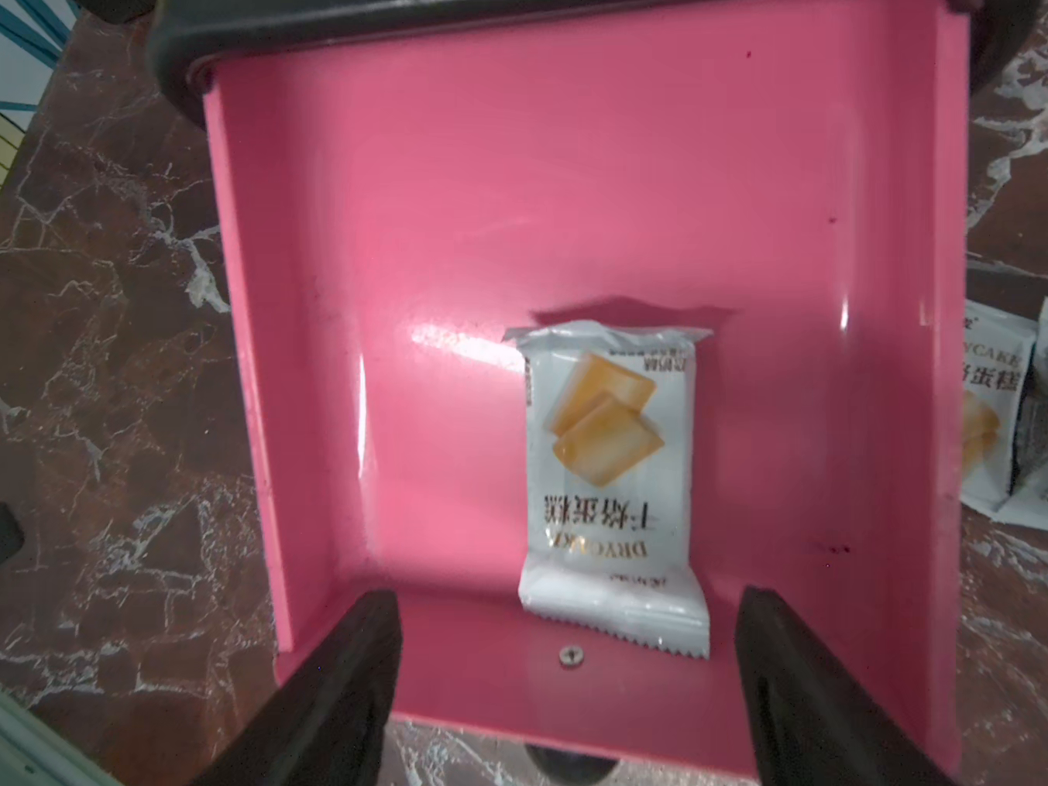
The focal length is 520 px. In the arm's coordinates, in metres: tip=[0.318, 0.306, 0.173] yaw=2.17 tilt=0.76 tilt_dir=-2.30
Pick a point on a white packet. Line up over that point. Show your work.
White packet: at (610, 481)
Going straight down, the gripper lands at: (607, 571)
Offset right in the picture ≈ 0.002 m
Offset up in the picture ≈ 0.021 m
Picture right, in the arm's axes = (cos(yaw), sin(yaw)) = (cos(2.17), sin(2.17)) = (-0.564, 0.826)
Picture up, in the arm's axes = (-sin(yaw), cos(yaw)) = (-0.826, -0.564)
Move = offset right × picture right + offset up × picture up = 0.002 × (-0.564, 0.826) + 0.021 × (-0.826, -0.564) = (-0.018, -0.010) m
New position = tip + move = (0.318, 0.306) + (-0.018, -0.010) = (0.300, 0.296) m
Distance to move = √((-0.018)² + (-0.010)²) = 0.021 m
Already lined up (within 0.02 m)? 0.021 ≥ 0.02, so no
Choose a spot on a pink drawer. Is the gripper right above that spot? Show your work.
Pink drawer: at (479, 183)
Going straight down, the gripper lands at: (607, 571)
Offset right in the picture ≈ -0.032 m
Offset up in the picture ≈ 0.100 m
Picture right, in the arm's axes = (cos(yaw), sin(yaw)) = (cos(2.17), sin(2.17)) = (-0.564, 0.826)
Picture up, in the arm's axes = (-sin(yaw), cos(yaw)) = (-0.826, -0.564)
Move = offset right × picture right + offset up × picture up = -0.032 × (-0.564, 0.826) + 0.100 × (-0.826, -0.564) = (-0.065, -0.083) m
New position = tip + move = (0.318, 0.306) + (-0.065, -0.083) = (0.253, 0.223) m
Distance to move = √((-0.065)² + (-0.083)²) = 0.105 m
Lined up (within 0.02 m)? 0.105 ≥ 0.02, so no
